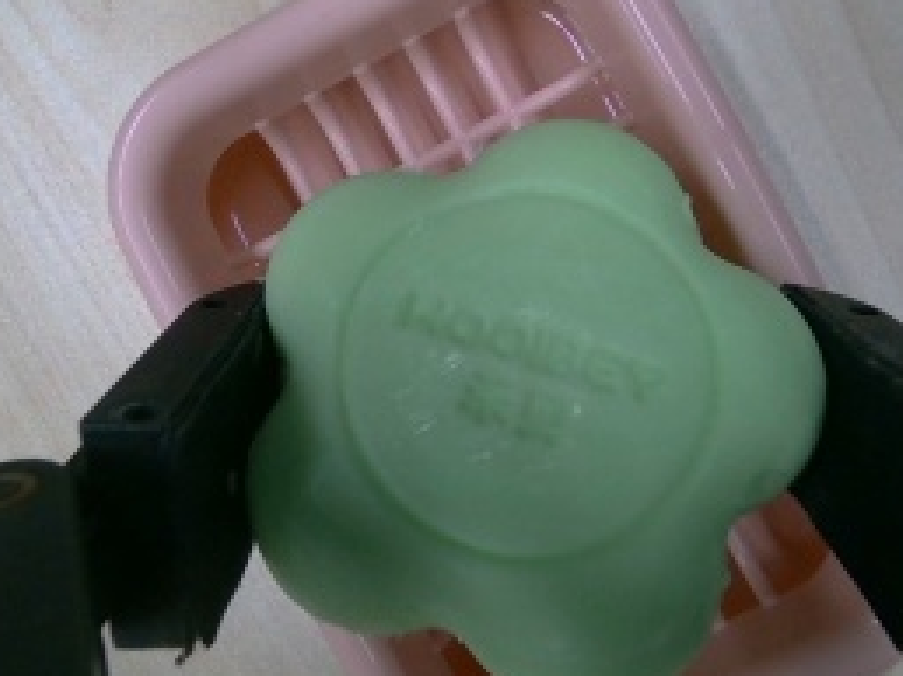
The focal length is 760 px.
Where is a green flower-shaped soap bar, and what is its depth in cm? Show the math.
Location: (547, 411)
Opposite edges: (266, 300), (782, 488)
Size in pixels = √((782 − 266)² + (488 − 300)²) = 549 px
Real size ≈ 5.6 cm
Depth = focal length × real size ÷ size in pixels = 760 × 5.6 ÷ 549 = 7.8 cm
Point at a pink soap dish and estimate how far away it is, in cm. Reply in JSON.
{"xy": [498, 26], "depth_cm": 11.7}
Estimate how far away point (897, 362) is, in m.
0.075
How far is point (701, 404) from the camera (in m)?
0.071
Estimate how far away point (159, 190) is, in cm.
10.9
